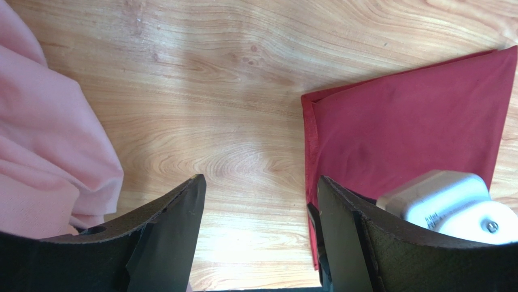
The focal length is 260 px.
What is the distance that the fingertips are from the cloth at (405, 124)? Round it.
about 21 cm
